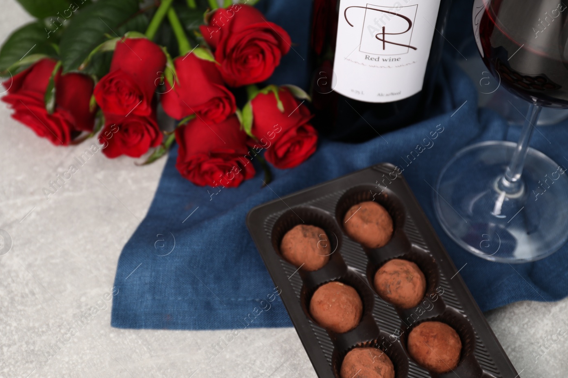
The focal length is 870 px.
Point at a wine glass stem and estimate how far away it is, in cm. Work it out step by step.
Position in the image: (520, 154)
Edge pixels: (508, 192), (536, 104)
Span in the image = √((536 − 508)² + (192 − 104)²) = 92 px
Actual span ≈ 5.7 cm
Depth = focal length × actual span ÷ span in the image = 870 × 5.7 ÷ 92 = 53.9 cm
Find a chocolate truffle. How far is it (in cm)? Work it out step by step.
Position in the image: (434, 346)
Edge pixels: (412, 331), (458, 362)
Span in the image = √((458 − 412)² + (362 − 331)²) = 55 px
Actual span ≈ 3.0 cm
Depth = focal length × actual span ÷ span in the image = 870 × 3.0 ÷ 55 = 47.5 cm
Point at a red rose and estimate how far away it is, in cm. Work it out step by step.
Position in the image: (64, 102)
Edge pixels: (7, 80), (93, 123)
Span in the image = √((93 − 7)² + (123 − 80)²) = 96 px
Actual span ≈ 6.2 cm
Depth = focal length × actual span ÷ span in the image = 870 × 6.2 ÷ 96 = 56.2 cm
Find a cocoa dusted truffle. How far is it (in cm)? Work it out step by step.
Position in the image: (336, 307)
Edge pixels: (314, 293), (360, 321)
Span in the image = √((360 − 314)² + (321 − 293)²) = 54 px
Actual span ≈ 3.0 cm
Depth = focal length × actual span ÷ span in the image = 870 × 3.0 ÷ 54 = 48.3 cm
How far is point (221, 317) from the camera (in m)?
0.515
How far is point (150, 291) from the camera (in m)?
0.524
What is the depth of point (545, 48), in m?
0.427
